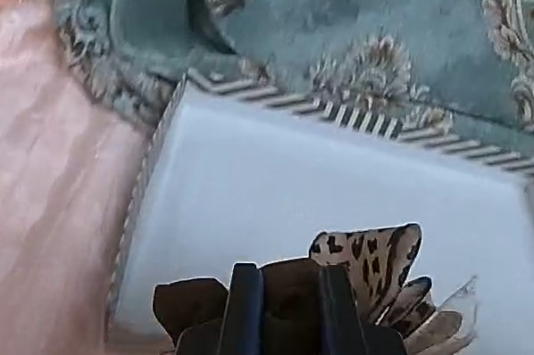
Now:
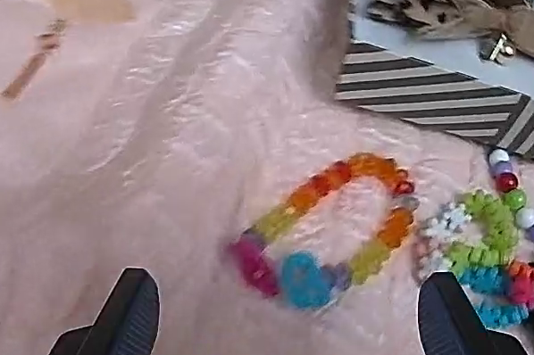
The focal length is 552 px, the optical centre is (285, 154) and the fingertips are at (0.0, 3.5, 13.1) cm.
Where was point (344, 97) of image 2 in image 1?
[114, 352]
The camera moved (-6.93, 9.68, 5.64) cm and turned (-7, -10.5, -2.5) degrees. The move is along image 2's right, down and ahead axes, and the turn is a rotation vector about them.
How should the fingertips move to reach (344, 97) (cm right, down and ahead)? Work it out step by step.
In image 1: (114, 352)
Lens distortion: too large to triangulate
Estimated depth ≈ 24.5 cm
Right of the camera = (x − centre x) × depth / focal length = (344 − 285) × 24.5 / 552 = 2.6 cm
Down from the camera = (y − centre y) × depth / focal length = (97 − 154) × 24.5 / 552 = -2.5 cm
Offset = (right, down, depth) − fingertips = (2.6, -2.5, 24.5) − (0.0, 3.5, 13.1) = (2.6, -6.0, 11.4) cm
Is that point where the fingertips would close? no
